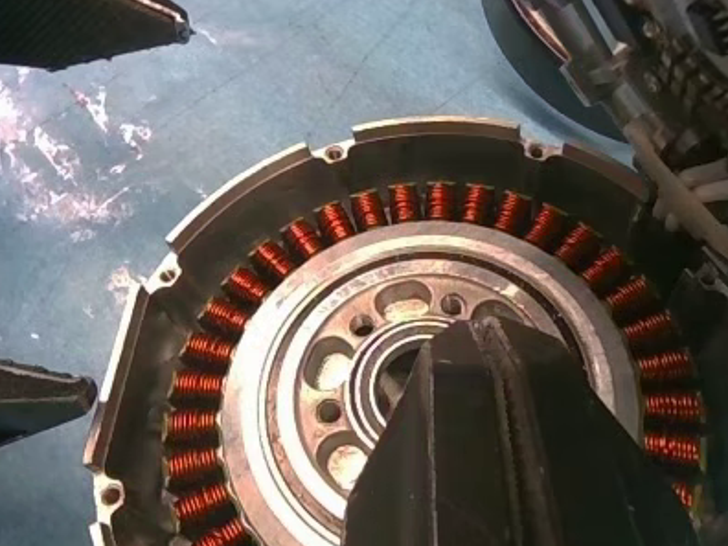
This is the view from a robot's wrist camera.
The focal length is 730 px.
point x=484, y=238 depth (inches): 4.6
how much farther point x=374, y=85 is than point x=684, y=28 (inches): 3.9
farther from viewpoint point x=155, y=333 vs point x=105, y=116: point x=105, y=116
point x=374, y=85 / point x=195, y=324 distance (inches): 3.1
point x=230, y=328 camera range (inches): 4.7
